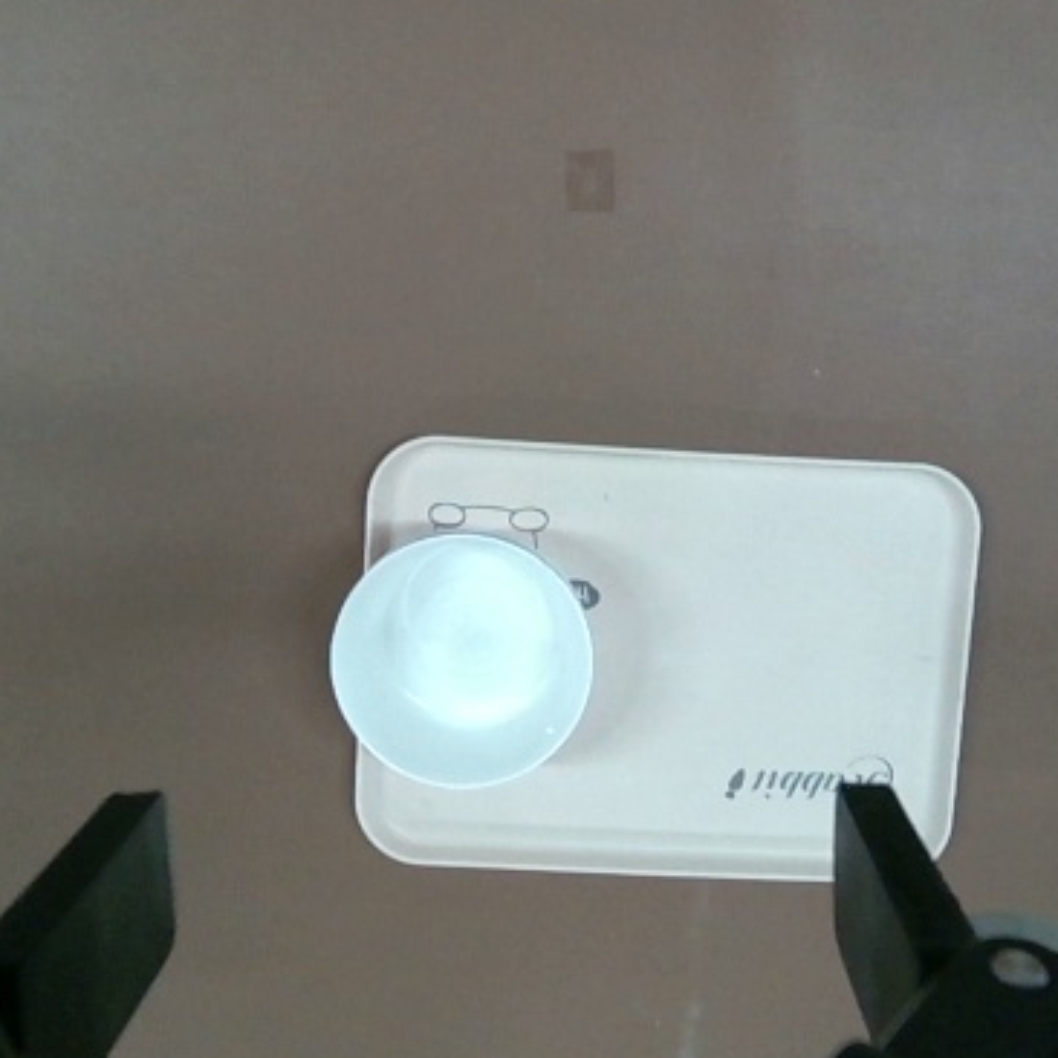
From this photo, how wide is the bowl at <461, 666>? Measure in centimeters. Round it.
Something like 12 cm.

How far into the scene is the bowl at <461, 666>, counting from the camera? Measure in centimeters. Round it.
Depth: 55 cm.

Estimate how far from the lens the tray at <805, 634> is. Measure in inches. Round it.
It's 22 in away.

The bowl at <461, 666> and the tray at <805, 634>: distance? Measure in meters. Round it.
My estimate is 0.17 m.

